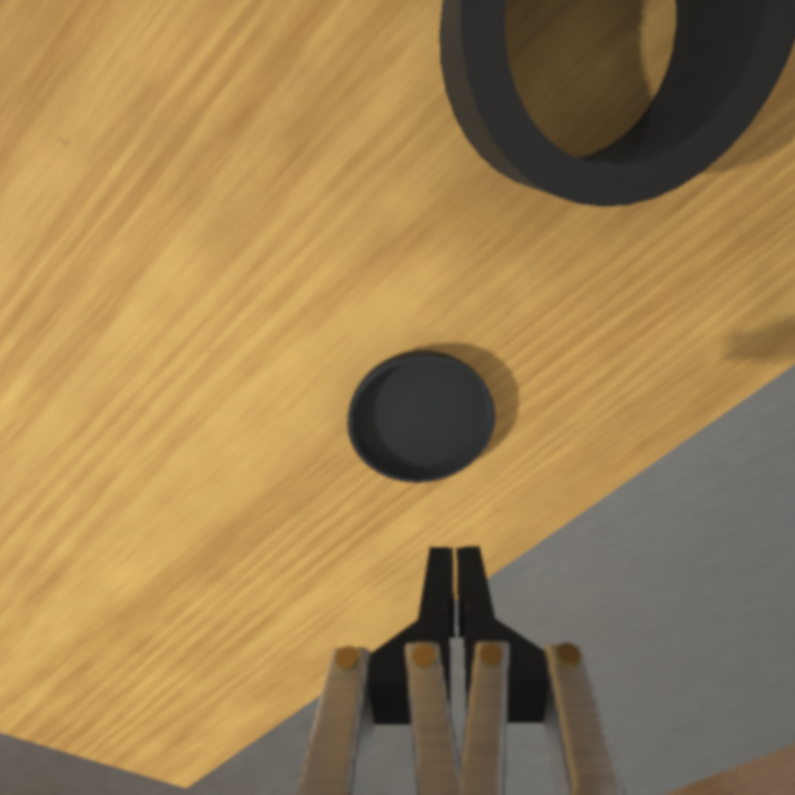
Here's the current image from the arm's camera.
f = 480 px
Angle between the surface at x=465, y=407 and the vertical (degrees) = 90
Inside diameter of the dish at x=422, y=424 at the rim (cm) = 6.7
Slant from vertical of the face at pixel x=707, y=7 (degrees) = 0
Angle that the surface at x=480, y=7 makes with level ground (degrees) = 0
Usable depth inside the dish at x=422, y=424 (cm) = 0.9
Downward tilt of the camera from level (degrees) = 61
